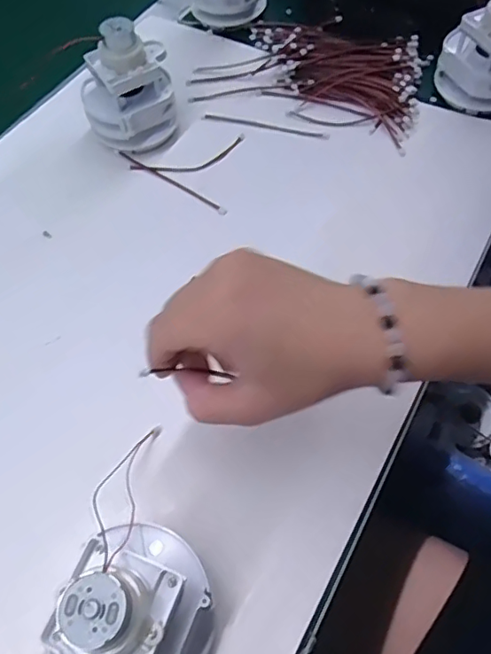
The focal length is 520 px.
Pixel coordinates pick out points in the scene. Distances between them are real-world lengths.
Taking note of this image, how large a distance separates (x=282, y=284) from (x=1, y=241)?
24.5 cm

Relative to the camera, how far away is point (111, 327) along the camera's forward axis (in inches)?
14.60

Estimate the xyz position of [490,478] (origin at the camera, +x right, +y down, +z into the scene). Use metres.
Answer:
(0.212, 0.131, 0.454)

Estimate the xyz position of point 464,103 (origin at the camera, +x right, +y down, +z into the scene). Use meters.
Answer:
(0.177, -0.181, 0.424)

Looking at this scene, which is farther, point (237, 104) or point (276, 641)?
point (237, 104)

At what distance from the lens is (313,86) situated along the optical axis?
445 mm

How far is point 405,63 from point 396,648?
19.68 inches

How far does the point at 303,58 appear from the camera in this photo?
44.2 centimetres

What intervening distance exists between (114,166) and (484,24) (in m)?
0.296

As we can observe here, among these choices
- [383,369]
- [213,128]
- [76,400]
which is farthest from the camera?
[213,128]

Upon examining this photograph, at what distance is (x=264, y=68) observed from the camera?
449mm

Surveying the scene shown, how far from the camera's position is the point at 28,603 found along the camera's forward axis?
28.7 centimetres

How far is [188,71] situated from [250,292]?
0.341m

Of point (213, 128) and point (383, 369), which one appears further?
point (213, 128)

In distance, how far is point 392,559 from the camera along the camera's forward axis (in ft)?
1.575

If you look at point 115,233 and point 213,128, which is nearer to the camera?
point 115,233

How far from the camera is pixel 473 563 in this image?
0.467 meters

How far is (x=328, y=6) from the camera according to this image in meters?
0.504

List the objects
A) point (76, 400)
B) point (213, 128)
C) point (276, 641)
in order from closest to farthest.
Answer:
point (276, 641) → point (76, 400) → point (213, 128)

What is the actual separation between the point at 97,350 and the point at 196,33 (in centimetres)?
33.2

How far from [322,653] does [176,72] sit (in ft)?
1.733

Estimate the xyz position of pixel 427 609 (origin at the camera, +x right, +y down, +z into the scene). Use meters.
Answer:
(0.161, 0.250, 0.465)

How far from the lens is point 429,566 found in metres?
0.474
